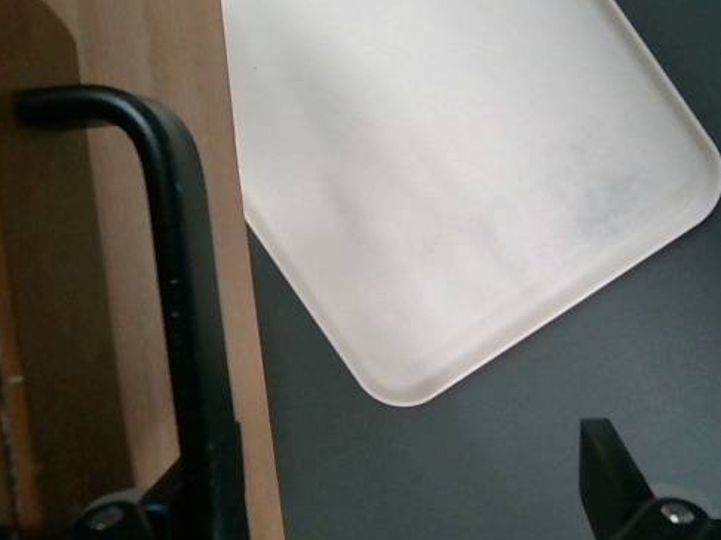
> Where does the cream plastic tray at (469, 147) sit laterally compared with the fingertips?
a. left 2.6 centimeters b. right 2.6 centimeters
b. right 2.6 centimeters
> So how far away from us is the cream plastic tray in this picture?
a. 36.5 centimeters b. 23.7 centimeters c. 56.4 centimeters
a. 36.5 centimeters
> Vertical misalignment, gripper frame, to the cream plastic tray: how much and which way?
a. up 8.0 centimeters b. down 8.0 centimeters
a. up 8.0 centimeters
